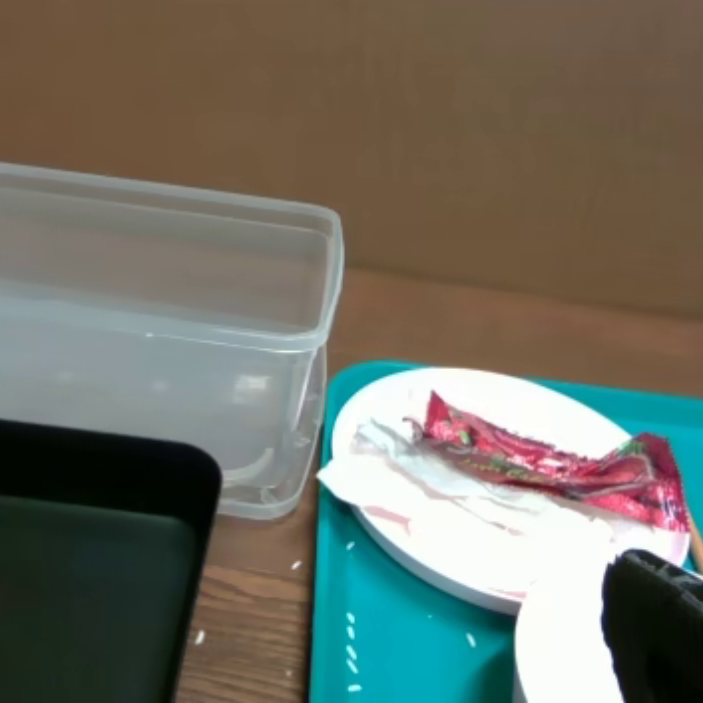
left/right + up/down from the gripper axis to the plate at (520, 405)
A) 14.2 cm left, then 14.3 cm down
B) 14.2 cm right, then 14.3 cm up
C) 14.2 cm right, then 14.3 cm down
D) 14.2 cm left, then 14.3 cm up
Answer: C
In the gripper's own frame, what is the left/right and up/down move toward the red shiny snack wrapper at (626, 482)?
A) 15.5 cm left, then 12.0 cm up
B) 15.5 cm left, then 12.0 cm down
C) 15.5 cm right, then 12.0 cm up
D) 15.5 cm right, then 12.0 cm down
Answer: D
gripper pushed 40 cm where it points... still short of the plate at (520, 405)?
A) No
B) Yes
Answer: A
